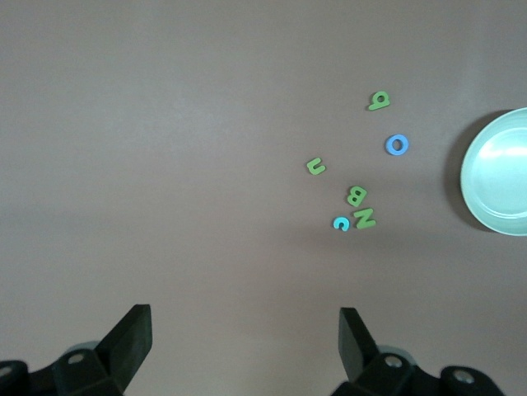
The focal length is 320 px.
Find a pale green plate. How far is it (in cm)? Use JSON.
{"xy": [502, 173], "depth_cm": 51.1}
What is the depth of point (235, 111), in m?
0.515
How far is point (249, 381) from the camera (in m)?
0.595
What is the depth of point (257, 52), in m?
0.499
